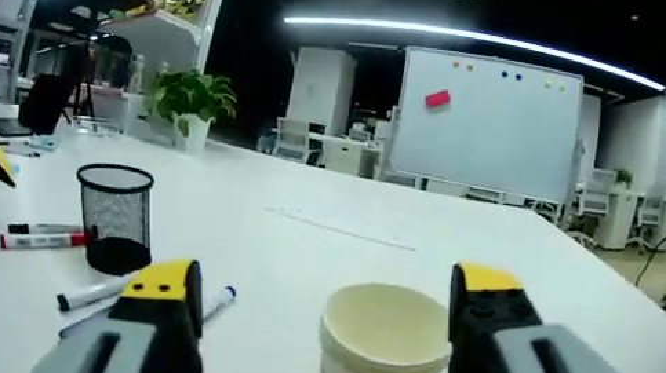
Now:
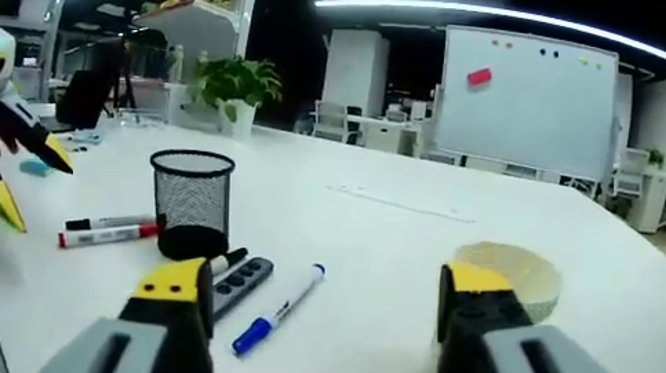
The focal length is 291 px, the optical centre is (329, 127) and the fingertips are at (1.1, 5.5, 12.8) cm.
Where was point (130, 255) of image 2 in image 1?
[62, 261]
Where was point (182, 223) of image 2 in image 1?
[104, 235]
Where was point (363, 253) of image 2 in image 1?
[284, 278]
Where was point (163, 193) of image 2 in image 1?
[88, 206]
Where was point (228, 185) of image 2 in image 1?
[147, 201]
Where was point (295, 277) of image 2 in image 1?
[211, 297]
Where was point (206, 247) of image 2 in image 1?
[129, 259]
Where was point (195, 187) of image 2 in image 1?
[116, 202]
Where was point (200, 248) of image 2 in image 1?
[124, 260]
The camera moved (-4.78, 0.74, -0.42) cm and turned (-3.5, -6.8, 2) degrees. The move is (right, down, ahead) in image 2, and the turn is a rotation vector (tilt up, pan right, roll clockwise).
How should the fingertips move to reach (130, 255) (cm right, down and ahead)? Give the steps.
Match in image 1: (62, 261)
Lens distortion: too large to triangulate
Depth: about 21.9 cm
Right of the camera: about -19.8 cm
Down from the camera: about 12.8 cm
From the fingertips = (right, down, depth) - fingertips = (-19.8, 12.8, 21.9) - (1.1, 5.5, 12.8) = (-20.9, 7.3, 9.1) cm
Between the fingers? no
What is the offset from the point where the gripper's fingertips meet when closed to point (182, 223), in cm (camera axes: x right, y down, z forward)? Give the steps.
Match in image 1: (104, 235)
Lens distortion: too large to triangulate
Depth: about 23.5 cm
Right of the camera: about -13.6 cm
Down from the camera: about 8.9 cm
From the fingertips = (right, down, depth) - fingertips = (-13.6, 8.9, 23.5) - (1.1, 5.5, 12.8) = (-14.7, 3.4, 10.7) cm
Between the fingers? no
